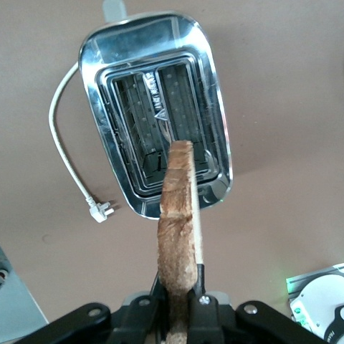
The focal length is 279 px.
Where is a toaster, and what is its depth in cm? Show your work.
Pixel: (104, 86)
Edges: (98, 131), (221, 98)
Size in the image = √((221 - 98)² + (131 - 98)²) = 127 px
Physical size ≈ 15.2 cm
Depth = focal length × physical size / size in the image = 279 × 15.2 / 127 = 33.4 cm
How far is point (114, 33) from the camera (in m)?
0.293
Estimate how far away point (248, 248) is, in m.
0.647
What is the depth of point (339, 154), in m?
0.586
